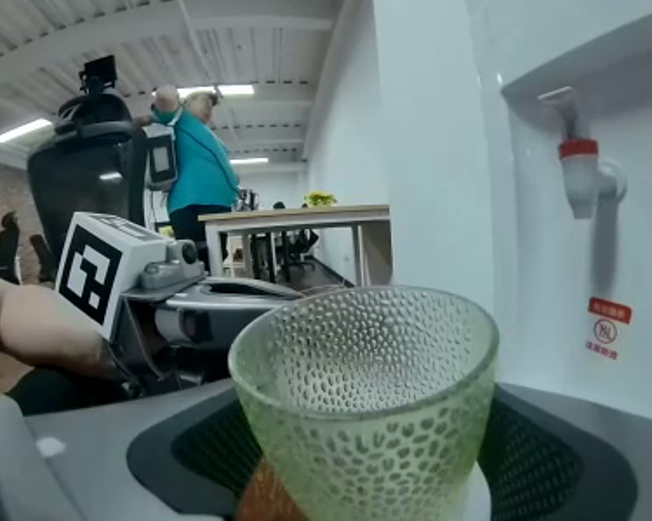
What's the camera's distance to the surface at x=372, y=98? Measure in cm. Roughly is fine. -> about 163cm
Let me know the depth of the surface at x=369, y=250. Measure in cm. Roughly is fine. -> about 196cm
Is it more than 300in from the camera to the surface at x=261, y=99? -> no
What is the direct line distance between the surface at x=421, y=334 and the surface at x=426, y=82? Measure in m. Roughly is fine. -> about 0.78m
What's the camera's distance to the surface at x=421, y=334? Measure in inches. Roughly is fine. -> about 4in
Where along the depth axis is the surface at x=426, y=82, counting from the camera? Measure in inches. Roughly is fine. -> about 24in
